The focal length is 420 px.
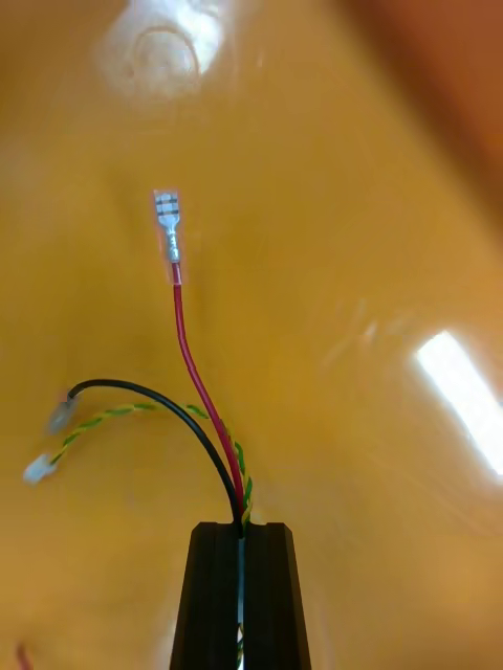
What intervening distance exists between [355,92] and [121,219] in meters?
0.076

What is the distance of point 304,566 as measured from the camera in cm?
14.6

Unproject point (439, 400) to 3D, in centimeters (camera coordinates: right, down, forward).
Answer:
(6.4, 2.1, 13.4)

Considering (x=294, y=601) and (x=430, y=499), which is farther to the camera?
(x=430, y=499)

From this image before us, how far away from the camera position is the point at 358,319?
12.8 cm

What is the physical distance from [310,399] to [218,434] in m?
0.032

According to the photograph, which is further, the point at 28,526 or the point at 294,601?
the point at 28,526

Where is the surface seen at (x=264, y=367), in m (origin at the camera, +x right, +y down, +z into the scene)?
(0.007, 0.011, 0.131)

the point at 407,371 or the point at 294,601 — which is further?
the point at 407,371

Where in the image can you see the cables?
(188, 355)

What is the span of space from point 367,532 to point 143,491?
79 mm

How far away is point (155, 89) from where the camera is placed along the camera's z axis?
11.4 cm

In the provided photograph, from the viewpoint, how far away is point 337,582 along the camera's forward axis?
5.82 inches

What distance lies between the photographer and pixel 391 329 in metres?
0.129

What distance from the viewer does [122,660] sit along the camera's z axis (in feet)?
0.504

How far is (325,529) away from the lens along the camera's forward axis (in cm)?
14.3

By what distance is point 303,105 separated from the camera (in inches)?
4.54

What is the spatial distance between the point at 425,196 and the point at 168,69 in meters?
0.081
